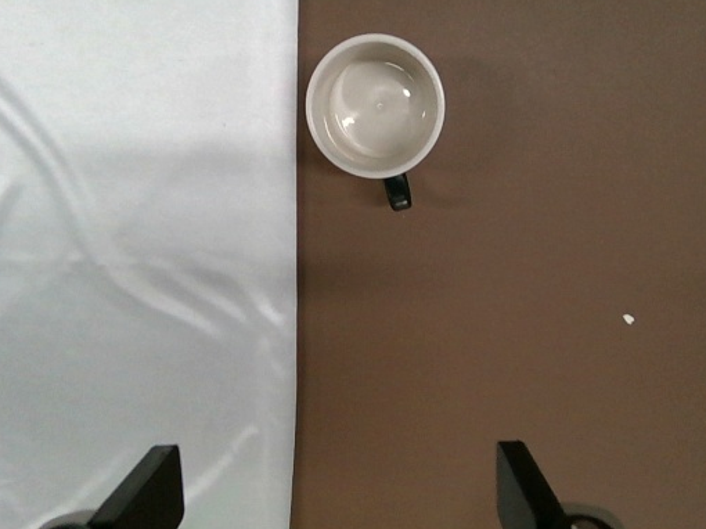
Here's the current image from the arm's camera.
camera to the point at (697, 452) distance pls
50.1 centimetres.
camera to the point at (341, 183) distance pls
46.1 centimetres.
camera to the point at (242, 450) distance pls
54.5 centimetres.
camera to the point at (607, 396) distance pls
49.4 centimetres.
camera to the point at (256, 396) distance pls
52.6 centimetres.
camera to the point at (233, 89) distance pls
44.5 centimetres.
